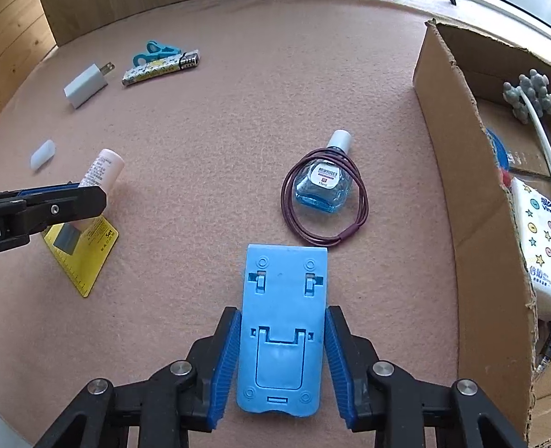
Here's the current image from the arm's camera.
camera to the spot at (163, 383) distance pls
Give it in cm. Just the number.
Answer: 6.4
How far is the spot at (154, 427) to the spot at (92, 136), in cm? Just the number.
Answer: 25.2
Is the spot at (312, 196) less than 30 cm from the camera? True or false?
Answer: True.
